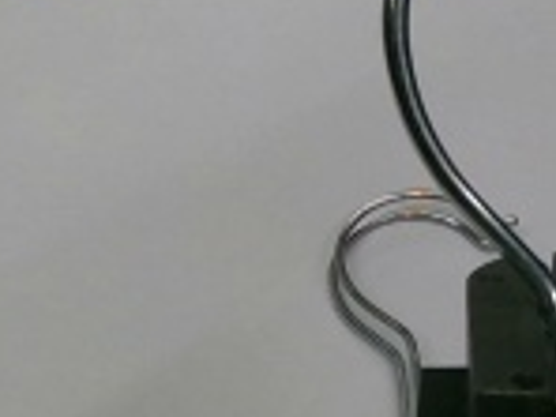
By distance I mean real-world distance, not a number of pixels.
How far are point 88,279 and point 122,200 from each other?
1.12 inches

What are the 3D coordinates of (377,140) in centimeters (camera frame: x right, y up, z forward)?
(3.2, 2.1, 26.1)

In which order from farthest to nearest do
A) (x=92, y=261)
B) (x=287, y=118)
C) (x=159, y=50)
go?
(x=159, y=50) → (x=287, y=118) → (x=92, y=261)

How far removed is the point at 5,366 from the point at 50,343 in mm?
11

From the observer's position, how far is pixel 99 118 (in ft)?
0.904

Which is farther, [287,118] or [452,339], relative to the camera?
[287,118]

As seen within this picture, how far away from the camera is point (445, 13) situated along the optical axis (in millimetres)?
299

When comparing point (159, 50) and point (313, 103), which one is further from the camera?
point (159, 50)

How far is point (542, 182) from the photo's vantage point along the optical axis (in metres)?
0.244

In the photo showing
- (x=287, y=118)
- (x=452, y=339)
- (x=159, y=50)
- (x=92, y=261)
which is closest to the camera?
(x=452, y=339)

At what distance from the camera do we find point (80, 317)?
227 mm

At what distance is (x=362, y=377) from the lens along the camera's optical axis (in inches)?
8.15

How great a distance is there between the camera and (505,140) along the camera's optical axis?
0.257 meters

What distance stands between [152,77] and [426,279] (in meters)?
0.119

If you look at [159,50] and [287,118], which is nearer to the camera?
[287,118]

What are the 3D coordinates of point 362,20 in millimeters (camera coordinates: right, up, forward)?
(31, 67, 299)

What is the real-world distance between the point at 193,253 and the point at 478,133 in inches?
3.82

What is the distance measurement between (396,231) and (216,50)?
98mm

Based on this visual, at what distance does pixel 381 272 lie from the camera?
0.228 m

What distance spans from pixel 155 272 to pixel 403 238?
0.226 feet

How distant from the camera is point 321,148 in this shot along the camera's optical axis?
0.260 metres

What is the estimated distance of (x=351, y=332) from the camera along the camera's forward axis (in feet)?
0.709

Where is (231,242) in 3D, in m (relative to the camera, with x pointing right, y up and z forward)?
(-0.012, -0.010, 0.239)
